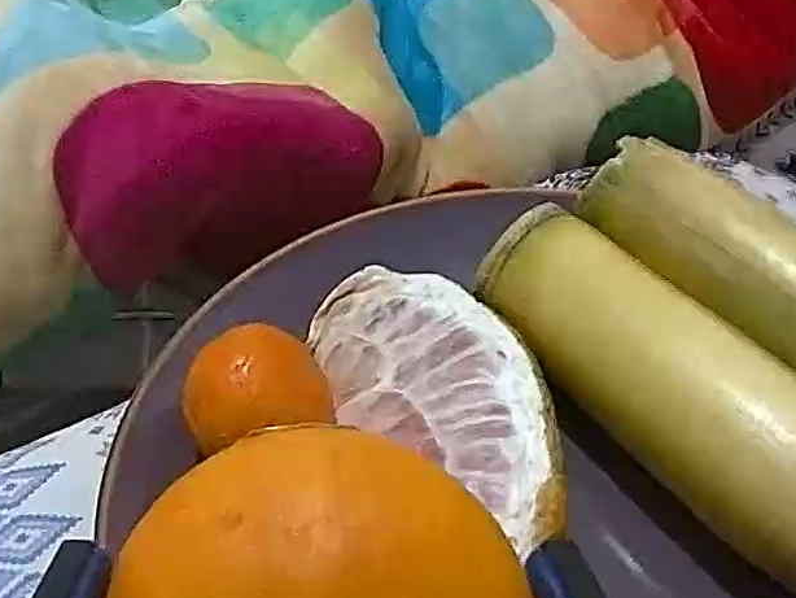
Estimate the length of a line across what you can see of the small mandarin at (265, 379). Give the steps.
Physical size ~ 3.0 cm
Opposite edges: (181, 402), (318, 366)
Size in the image = sqrt((318 - 181)**2 + (402 - 366)**2) = 142 px
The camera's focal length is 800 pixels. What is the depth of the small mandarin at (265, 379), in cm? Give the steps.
Depth = focal length * physical size / size in the image = 800 * 3.0 / 142 = 16.9 cm
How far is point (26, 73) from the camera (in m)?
0.332
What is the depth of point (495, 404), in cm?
16.0
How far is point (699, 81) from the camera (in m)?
0.457
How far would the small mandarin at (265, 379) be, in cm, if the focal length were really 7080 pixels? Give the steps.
Depth = focal length * physical size / size in the image = 7080 * 3.0 / 142 = 149.6 cm
